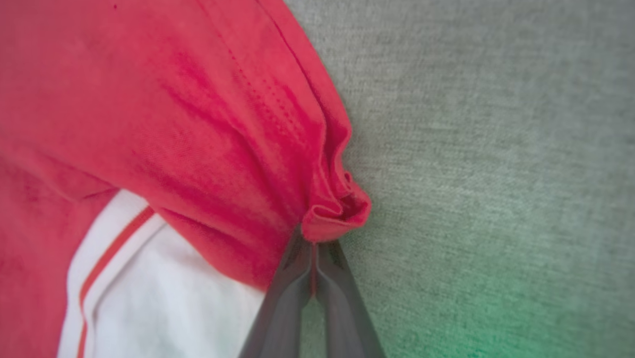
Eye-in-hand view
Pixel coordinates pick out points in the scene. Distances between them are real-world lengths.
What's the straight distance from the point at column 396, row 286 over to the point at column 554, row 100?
0.066 m
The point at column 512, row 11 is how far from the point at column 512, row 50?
0.011 m
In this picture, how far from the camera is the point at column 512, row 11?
0.073 m
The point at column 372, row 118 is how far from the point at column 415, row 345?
0.068 m
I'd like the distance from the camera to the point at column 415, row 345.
0.075 m
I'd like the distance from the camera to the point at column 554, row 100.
0.070 m
